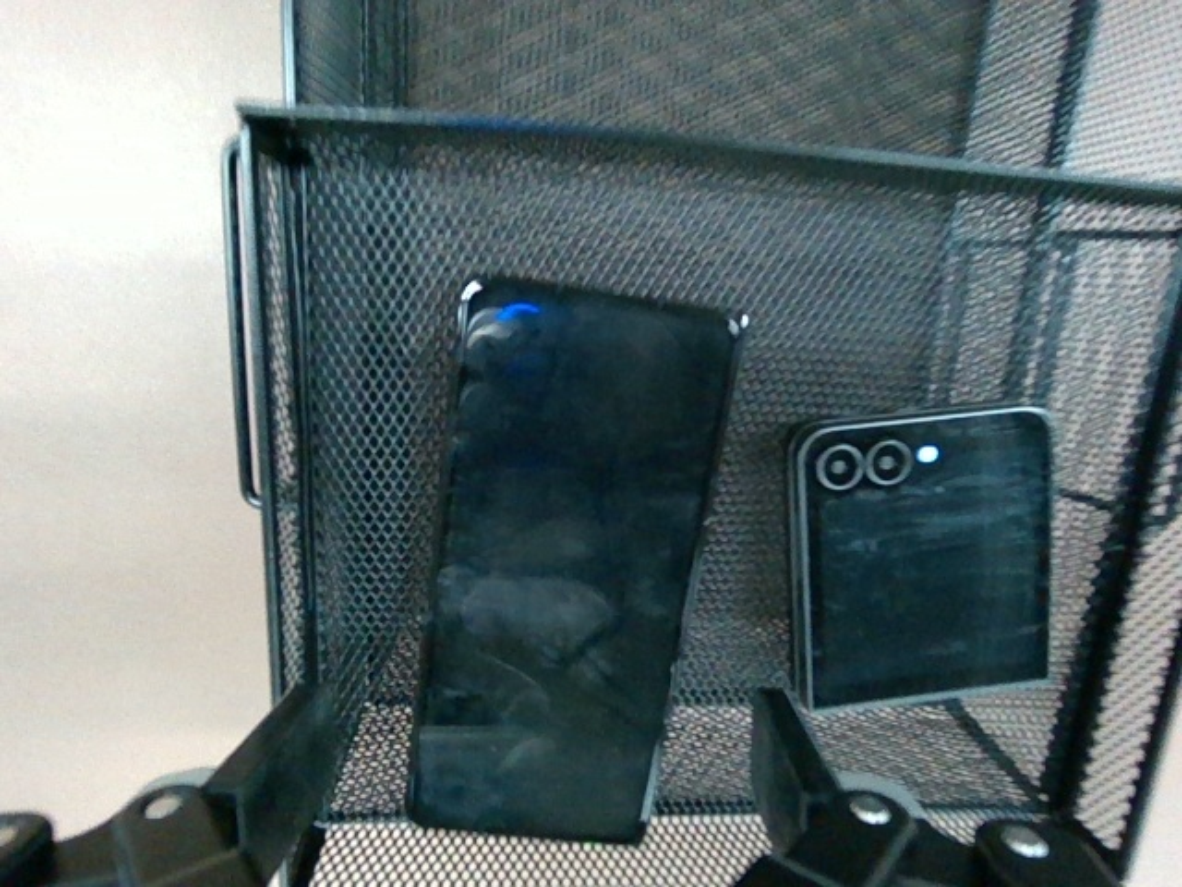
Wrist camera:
Q1. The phone at column 593, row 398 width? Answer in cm. Just the number.
A1. 6.7

Q2. Work out how far the phone at column 593, row 398 is from the camera's viewpoint. Answer in cm. Just the number.
A2. 18.1

